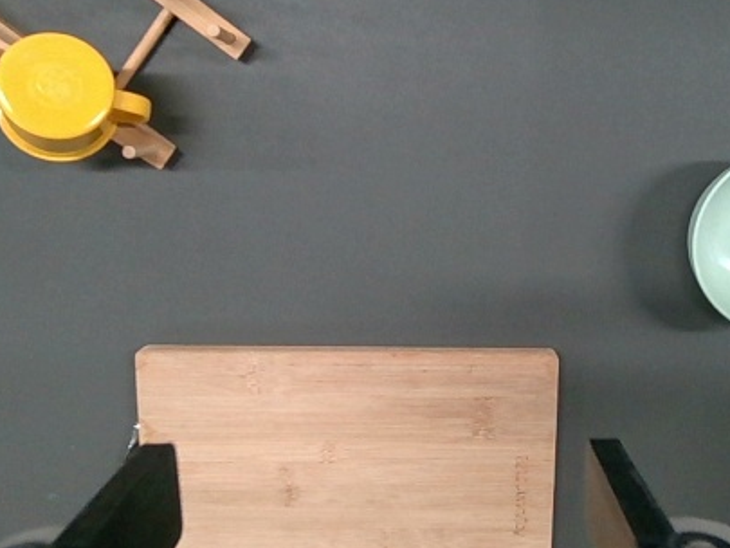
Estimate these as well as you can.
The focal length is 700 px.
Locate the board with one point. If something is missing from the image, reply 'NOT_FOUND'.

[348, 487]

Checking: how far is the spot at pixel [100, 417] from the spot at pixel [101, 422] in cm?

around 0.5 cm

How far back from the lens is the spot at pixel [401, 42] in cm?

around 51.6 cm

